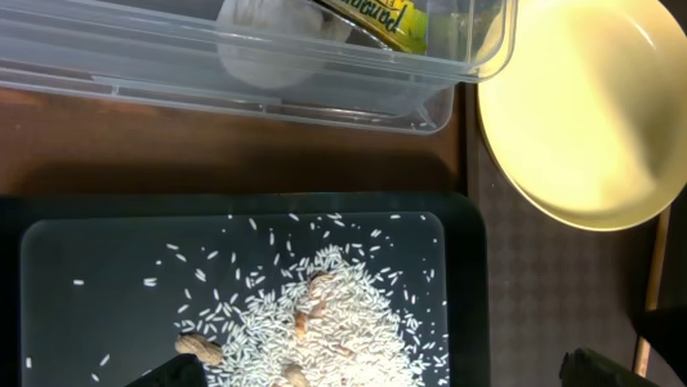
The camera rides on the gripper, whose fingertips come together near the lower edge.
<question>How far is the black tray @ (0, 218) in front of your fingers, counting only the gripper's forward direction? Tell me briefly.</question>
<answer>Around 11.8 cm forward.</answer>
<question>The black tray @ (0, 218), left of the hand or right of it? Tell me briefly.</question>
<answer>Left, I think.</answer>
